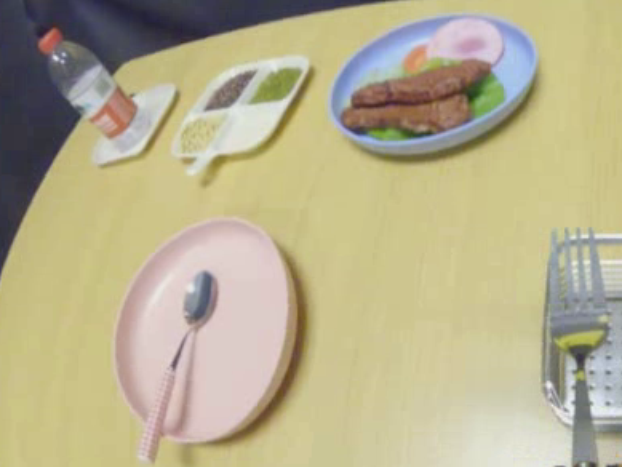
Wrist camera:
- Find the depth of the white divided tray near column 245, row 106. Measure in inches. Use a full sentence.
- The estimated depth of the white divided tray near column 245, row 106 from the camera is 23.5 in.
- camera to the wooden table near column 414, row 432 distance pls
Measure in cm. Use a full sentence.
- From where the picture was taken, the wooden table near column 414, row 432 is about 31.0 cm away.
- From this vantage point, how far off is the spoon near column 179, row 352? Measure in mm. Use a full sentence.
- The spoon near column 179, row 352 sits 444 mm from the camera.
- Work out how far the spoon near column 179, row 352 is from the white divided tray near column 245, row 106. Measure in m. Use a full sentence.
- Measured in 3D, the distance from the spoon near column 179, row 352 to the white divided tray near column 245, row 106 is 0.316 m.
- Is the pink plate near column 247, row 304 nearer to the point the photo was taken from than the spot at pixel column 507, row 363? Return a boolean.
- False
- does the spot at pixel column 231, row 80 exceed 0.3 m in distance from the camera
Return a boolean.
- True
